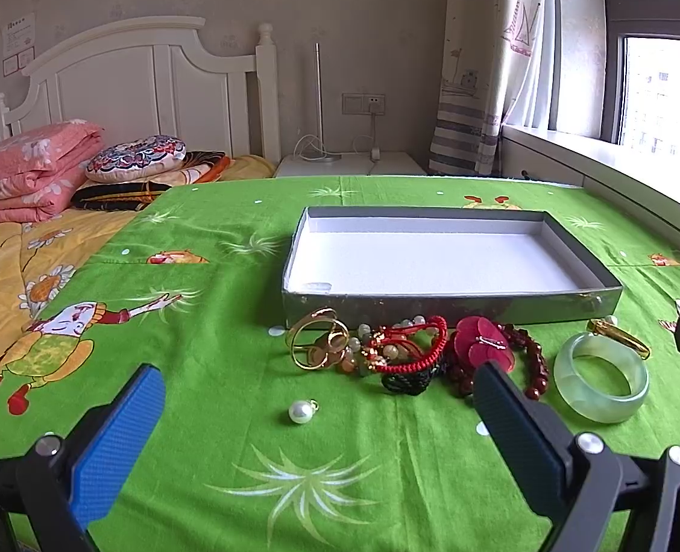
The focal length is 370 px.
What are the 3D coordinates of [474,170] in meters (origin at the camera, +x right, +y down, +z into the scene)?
(0.418, -0.321, 1.068)

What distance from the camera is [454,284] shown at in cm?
32.5

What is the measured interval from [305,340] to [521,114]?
3.416 ft

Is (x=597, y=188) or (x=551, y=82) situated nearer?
(x=597, y=188)

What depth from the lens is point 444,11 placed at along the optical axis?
1.19 m

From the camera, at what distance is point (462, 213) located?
1.332 ft

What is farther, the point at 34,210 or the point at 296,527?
the point at 34,210

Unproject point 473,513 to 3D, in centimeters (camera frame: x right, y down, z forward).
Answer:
(6.8, 11.8, 14.9)

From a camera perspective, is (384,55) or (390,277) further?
(384,55)

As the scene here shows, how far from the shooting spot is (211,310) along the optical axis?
0.29 metres

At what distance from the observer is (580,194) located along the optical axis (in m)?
0.58

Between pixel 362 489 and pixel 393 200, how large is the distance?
420 mm

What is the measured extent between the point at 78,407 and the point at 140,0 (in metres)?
1.70

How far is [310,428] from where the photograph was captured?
20.1 cm

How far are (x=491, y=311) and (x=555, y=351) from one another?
6.2cm

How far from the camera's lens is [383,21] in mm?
1221

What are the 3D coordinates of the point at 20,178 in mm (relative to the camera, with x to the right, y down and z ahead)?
(-1146, -342, 938)

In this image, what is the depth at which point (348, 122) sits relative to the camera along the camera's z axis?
1.43 metres

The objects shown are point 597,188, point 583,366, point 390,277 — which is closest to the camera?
point 583,366

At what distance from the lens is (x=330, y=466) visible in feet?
0.59

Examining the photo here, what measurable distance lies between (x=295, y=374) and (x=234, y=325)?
0.07 m

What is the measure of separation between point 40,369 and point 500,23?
1164 mm

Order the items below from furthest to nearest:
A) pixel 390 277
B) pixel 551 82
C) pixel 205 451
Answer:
pixel 551 82 → pixel 390 277 → pixel 205 451
